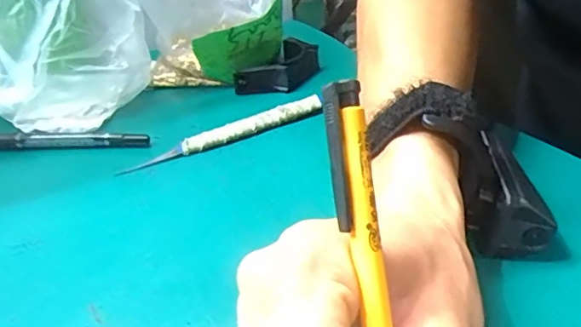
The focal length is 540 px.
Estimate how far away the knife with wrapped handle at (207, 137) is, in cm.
37.1
